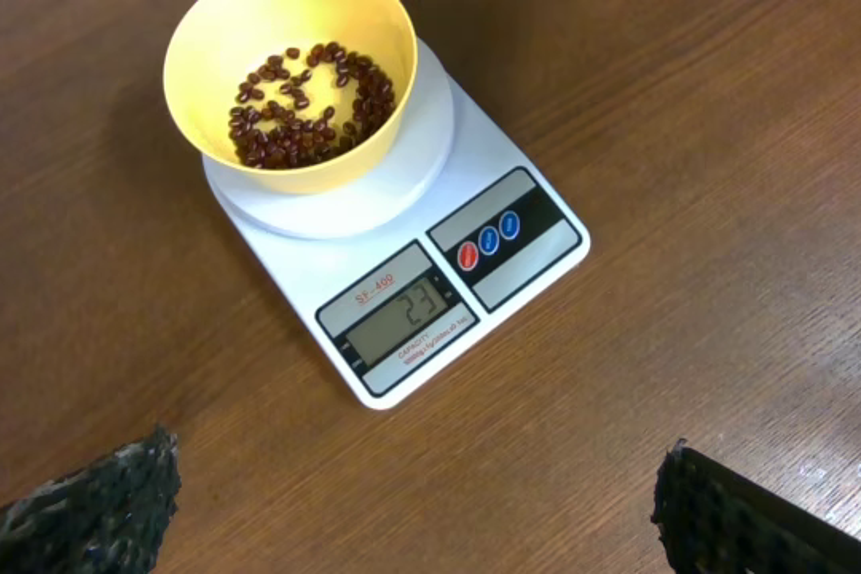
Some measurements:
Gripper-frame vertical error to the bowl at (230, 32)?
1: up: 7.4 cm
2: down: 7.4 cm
1
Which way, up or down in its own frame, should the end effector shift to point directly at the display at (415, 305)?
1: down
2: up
1
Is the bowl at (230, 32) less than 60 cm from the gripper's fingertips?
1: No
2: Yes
2
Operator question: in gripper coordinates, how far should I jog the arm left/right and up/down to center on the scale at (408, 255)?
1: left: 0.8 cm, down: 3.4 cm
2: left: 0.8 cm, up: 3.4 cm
1
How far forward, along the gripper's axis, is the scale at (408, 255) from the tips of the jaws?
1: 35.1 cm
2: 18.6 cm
2
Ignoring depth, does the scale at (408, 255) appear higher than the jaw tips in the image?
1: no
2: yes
2
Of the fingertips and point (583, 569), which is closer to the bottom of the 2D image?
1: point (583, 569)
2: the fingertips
1
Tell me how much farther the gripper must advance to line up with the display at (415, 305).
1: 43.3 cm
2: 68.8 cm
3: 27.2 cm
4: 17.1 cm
4
